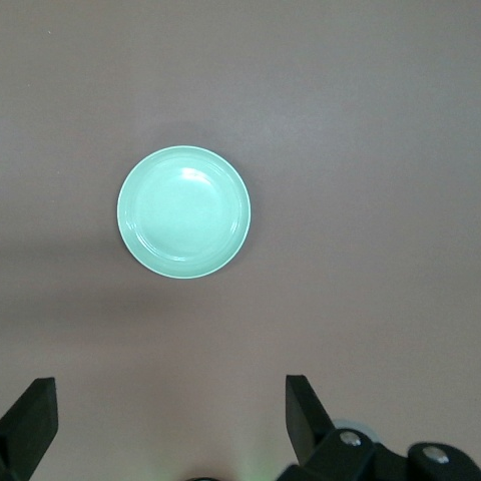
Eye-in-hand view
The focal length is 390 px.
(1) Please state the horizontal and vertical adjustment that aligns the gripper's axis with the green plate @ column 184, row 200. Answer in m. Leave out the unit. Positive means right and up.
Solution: -0.003, 0.072
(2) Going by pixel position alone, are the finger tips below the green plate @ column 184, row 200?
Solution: yes
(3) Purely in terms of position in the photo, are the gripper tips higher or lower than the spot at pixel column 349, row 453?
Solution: higher
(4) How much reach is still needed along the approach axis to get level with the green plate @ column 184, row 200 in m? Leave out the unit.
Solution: 0.442
